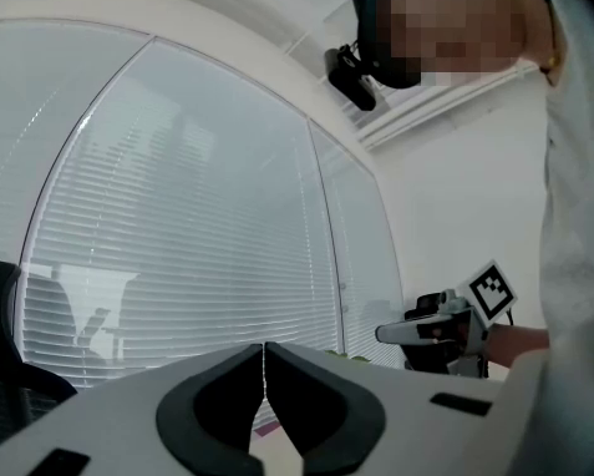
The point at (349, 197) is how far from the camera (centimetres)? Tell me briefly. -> The point at (349, 197) sits 130.0 centimetres from the camera.
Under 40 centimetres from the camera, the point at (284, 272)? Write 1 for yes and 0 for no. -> 0
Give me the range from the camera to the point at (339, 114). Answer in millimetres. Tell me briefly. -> The distance from the camera to the point at (339, 114) is 1909 millimetres.
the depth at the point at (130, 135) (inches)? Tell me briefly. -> Relative to the camera, the point at (130, 135) sits at a depth of 15.7 inches.
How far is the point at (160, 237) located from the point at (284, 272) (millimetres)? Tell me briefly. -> From the point at (160, 237) to the point at (284, 272) it is 432 millimetres.
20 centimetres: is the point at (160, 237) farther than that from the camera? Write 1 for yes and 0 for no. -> 1
